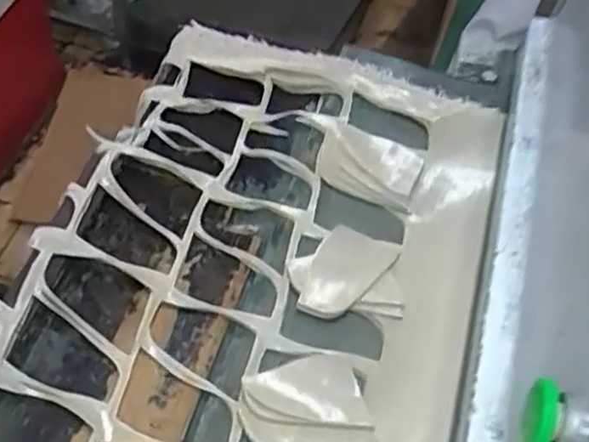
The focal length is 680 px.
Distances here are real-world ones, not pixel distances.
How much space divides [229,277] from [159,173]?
13.4 centimetres

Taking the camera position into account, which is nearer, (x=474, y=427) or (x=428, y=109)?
(x=474, y=427)

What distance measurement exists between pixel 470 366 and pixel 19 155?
6.027 feet

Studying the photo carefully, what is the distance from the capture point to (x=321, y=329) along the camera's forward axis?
592 millimetres

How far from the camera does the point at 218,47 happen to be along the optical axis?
0.807 meters

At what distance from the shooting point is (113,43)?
7.491 ft

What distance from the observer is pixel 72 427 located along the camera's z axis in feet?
1.735

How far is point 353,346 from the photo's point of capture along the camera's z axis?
572mm

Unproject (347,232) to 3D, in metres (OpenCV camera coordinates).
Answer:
(0.047, 0.010, 0.608)

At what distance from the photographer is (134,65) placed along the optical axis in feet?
7.387

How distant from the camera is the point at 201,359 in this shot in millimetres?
567

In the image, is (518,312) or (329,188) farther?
(329,188)

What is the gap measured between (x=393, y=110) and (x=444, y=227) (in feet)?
0.523

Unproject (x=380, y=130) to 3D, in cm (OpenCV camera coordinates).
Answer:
(9.1, -9.6, 72.3)

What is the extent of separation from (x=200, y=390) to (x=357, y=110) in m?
0.353

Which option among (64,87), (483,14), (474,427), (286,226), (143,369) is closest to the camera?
(474,427)

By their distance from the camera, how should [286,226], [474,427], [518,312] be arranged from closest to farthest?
[474,427] < [518,312] < [286,226]

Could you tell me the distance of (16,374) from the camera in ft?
1.696

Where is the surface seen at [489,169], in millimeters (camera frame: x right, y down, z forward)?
(199, -52, 692)

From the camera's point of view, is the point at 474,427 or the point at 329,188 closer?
the point at 474,427

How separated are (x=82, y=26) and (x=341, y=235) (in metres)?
2.000

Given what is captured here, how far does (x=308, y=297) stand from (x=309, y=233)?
79 mm

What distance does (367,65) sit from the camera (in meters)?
0.779
